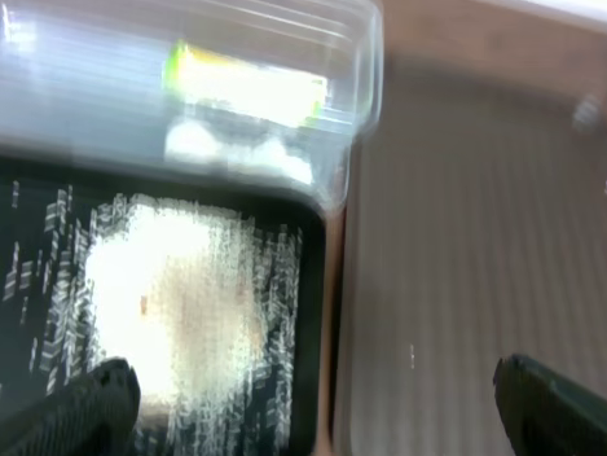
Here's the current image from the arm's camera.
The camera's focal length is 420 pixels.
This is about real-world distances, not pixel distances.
pixel (x=355, y=420) to pixel (x=69, y=415) straight line: 23.5 cm
pixel (x=452, y=373) → pixel (x=238, y=118) length: 24.7 cm
pixel (x=238, y=118) depth estimate: 32.1 cm
less depth (pixel (x=69, y=415) vs pixel (x=452, y=373)): pixel (x=69, y=415)
camera-to-pixel (x=45, y=156) distance: 29.7 cm
pixel (x=474, y=182) depth from viewpoint: 39.0 cm
camera-to-pixel (x=198, y=262) distance: 30.1 cm
